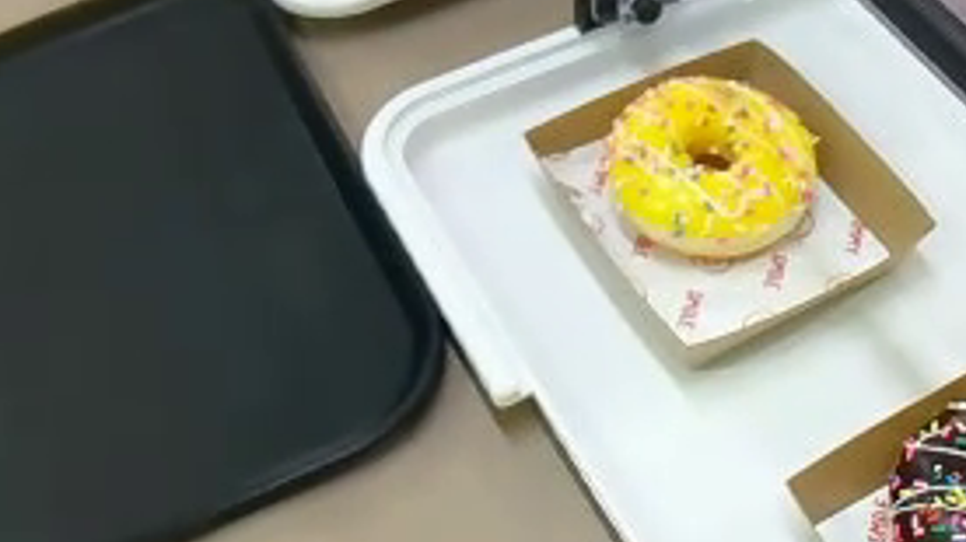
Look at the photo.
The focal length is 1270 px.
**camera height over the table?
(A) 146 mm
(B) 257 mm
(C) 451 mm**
C

